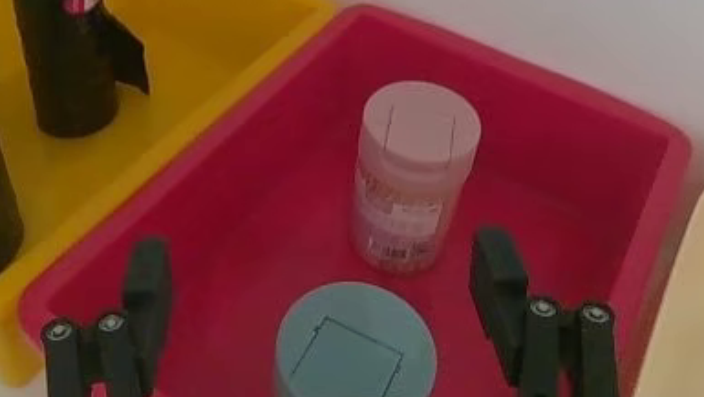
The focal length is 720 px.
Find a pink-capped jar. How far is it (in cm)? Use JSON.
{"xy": [417, 171], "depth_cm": 28.8}
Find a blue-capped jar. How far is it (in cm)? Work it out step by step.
Pixel: (344, 352)
Edges: (277, 343), (432, 343)
Span in the image = 432 - 277 = 155 px
Real span ~ 4.8 cm
Depth = focal length * real span / span in the image = 720 * 4.8 / 155 = 22.3 cm
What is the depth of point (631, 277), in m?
0.263
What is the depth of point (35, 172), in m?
0.376
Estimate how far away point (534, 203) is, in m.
0.375
